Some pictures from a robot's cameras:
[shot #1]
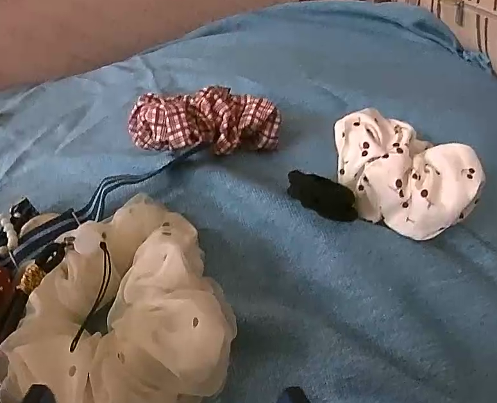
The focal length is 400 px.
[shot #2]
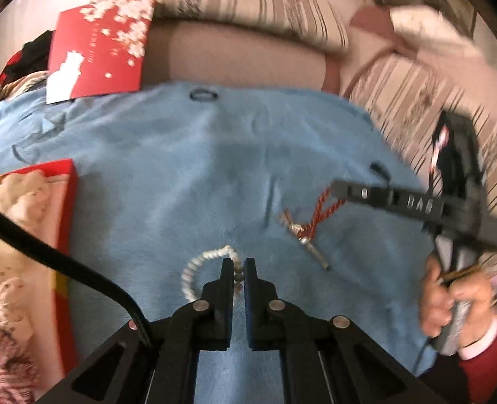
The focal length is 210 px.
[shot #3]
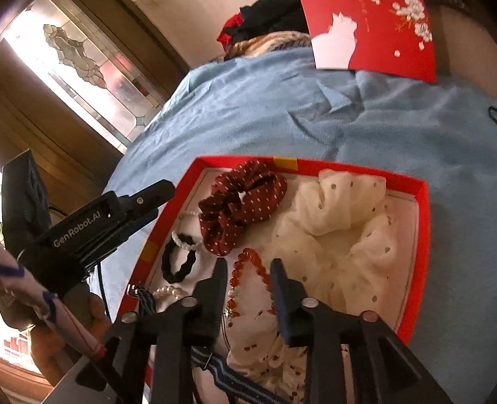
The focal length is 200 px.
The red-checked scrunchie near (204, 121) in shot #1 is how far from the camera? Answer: Maybe 0.222 m.
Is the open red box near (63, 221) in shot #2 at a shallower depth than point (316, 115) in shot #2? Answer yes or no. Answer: Yes.
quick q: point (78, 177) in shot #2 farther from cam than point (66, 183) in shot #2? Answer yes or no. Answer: Yes.
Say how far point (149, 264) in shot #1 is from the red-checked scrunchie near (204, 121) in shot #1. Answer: About 0.103 m.
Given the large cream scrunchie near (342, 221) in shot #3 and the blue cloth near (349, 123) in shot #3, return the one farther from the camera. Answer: The blue cloth is further away.
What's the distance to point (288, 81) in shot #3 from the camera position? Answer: Depth: 0.327 m.
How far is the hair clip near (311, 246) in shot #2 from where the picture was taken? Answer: I'd estimate 0.212 m.
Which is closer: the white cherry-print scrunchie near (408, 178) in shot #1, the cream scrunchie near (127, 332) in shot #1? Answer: That would be the cream scrunchie.
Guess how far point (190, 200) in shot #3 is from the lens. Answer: It's roughly 0.251 m from the lens.
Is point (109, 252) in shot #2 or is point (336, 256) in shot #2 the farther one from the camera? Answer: Probably point (336, 256) in shot #2.
